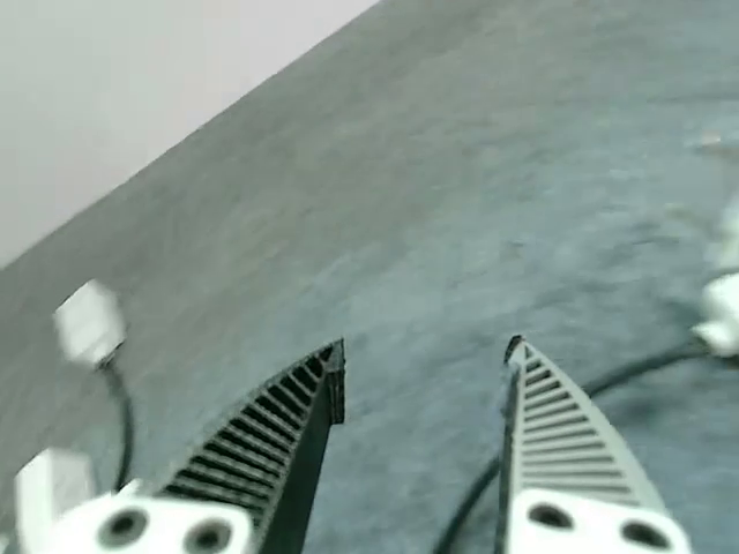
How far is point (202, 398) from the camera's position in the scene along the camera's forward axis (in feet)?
0.908

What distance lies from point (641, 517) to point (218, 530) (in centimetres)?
5.9

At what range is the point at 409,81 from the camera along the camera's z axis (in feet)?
1.111

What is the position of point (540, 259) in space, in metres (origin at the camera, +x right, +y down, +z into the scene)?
(0.077, -0.008, 0.232)

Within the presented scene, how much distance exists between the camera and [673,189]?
222 millimetres

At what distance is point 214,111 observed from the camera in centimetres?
42.4

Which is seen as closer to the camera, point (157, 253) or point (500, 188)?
point (500, 188)

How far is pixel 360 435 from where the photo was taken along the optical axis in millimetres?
227

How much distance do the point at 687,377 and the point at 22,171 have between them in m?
0.453

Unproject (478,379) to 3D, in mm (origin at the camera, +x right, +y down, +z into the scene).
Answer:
(46, 43, 217)

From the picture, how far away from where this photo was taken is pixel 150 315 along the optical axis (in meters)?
0.331

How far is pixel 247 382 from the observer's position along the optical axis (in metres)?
0.269

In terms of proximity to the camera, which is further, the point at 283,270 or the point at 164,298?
the point at 164,298

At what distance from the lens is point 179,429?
273 millimetres

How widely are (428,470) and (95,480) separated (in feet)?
0.617

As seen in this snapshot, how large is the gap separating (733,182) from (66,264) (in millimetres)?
432

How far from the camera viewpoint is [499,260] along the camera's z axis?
242mm

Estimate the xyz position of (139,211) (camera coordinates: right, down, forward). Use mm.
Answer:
(-176, -49, 401)

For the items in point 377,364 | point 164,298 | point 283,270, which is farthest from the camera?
point 164,298

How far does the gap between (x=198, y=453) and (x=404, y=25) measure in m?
0.359

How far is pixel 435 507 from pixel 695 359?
108mm

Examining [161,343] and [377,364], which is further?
[161,343]

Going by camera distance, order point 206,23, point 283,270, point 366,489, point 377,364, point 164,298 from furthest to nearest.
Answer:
point 206,23 → point 164,298 → point 283,270 → point 377,364 → point 366,489
